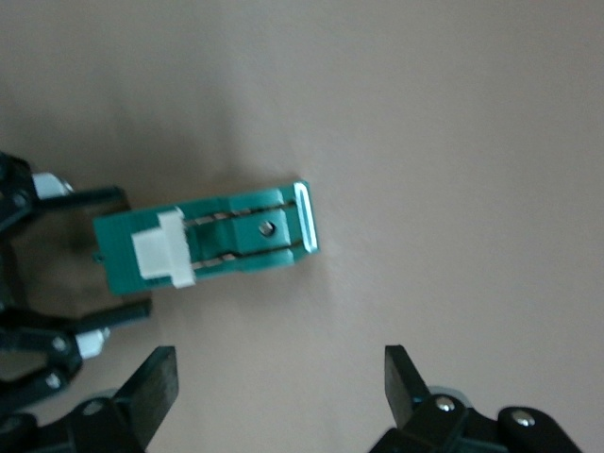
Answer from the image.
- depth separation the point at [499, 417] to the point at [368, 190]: 14.1 cm
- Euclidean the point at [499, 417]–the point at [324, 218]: 15.6 cm
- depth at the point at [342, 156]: 23.7 cm
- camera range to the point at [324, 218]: 24.0 cm
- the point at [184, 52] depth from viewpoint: 21.5 cm
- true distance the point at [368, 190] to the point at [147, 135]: 14.2 cm
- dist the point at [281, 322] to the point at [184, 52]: 17.8 cm
